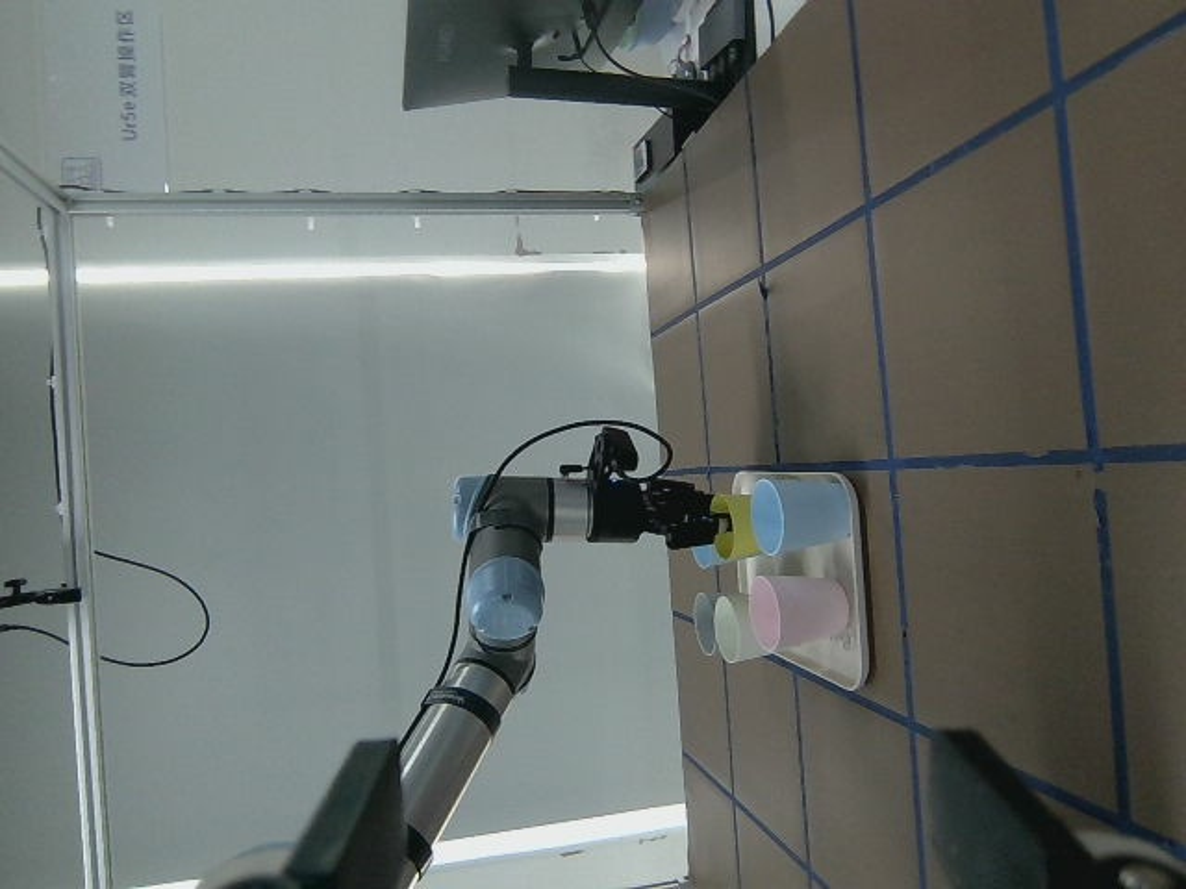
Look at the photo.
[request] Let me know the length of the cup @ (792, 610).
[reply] Roughly 0.101 m at its longest.
